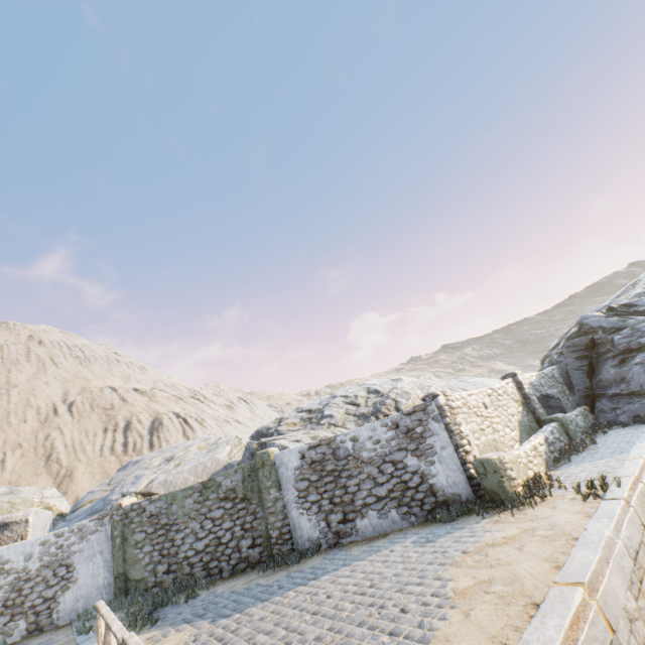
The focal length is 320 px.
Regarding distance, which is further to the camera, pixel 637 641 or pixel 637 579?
pixel 637 579

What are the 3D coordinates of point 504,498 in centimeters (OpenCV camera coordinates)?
(453, 438, 803)

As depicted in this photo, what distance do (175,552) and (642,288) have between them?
25315 millimetres

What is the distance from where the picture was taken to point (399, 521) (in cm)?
920

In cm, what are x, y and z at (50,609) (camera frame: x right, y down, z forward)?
(-942, 995, 1119)

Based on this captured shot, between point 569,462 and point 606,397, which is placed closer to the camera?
point 569,462

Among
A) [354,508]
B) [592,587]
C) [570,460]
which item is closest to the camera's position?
[592,587]

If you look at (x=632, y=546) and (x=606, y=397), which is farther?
(x=606, y=397)

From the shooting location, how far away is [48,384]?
171 feet

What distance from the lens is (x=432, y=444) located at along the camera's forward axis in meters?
9.48

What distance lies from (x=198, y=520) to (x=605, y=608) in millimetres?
10925

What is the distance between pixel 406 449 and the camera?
380 inches

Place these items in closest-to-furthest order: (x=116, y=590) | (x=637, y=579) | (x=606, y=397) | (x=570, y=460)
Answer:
(x=637, y=579)
(x=570, y=460)
(x=116, y=590)
(x=606, y=397)

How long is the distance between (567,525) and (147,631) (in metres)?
9.73

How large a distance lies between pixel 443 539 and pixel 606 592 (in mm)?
3617

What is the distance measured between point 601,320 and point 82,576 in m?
23.3

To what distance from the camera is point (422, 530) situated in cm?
839

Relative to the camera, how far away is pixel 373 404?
18.7 metres

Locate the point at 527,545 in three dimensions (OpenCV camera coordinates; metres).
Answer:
(3.68, 4.01, 5.79)

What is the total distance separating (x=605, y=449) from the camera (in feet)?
33.4

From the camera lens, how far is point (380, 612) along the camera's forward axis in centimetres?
523

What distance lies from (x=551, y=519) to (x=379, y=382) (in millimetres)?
16120

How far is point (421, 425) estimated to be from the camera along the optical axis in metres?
9.70
